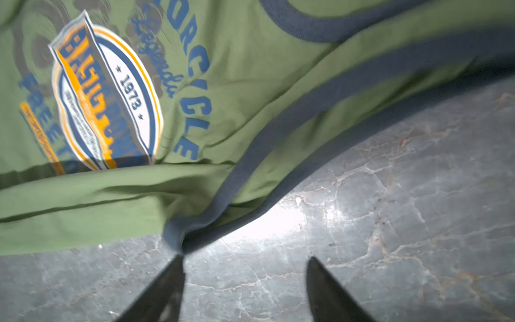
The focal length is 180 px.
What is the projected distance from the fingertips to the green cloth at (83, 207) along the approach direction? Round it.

Approximately 4 in.

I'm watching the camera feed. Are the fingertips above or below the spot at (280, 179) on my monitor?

Below.

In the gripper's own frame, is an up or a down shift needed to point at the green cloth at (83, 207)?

Down.

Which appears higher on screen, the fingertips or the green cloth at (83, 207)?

The green cloth at (83, 207).

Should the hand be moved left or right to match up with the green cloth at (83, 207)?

Left.

